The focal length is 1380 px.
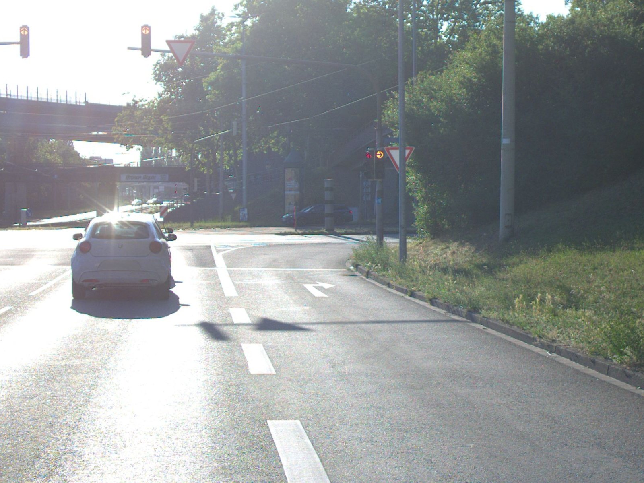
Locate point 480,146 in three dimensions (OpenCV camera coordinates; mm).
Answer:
(4486, -2670, 39064)

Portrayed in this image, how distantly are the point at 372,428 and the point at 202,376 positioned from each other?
126 inches

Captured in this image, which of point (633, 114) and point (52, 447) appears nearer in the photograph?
point (52, 447)

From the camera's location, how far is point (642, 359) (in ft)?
44.1

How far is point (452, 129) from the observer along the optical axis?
3882 centimetres

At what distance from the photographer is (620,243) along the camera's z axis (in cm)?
2791

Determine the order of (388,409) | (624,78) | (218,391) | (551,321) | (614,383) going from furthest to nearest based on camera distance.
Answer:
(624,78) > (551,321) > (614,383) > (218,391) > (388,409)

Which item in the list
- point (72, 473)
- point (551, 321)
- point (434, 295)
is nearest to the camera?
point (72, 473)

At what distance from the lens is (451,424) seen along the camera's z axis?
10.3m

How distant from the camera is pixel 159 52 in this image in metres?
37.3

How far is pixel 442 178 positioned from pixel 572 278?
1640 centimetres

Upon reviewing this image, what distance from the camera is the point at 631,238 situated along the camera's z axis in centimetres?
2783

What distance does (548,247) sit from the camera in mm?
30477

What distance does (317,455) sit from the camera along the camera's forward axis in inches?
351

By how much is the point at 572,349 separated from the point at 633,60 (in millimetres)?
24211

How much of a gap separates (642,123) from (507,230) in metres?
5.54

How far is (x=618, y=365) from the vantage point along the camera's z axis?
13715 millimetres

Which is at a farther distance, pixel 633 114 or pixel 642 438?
pixel 633 114

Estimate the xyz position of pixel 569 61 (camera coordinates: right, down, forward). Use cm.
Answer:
(706, -510, 3932)

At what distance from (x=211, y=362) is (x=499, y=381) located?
9.90 feet

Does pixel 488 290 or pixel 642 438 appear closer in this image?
pixel 642 438

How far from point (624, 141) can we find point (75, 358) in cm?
2553

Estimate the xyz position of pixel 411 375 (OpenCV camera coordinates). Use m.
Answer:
(0.87, 1.29, 13.30)
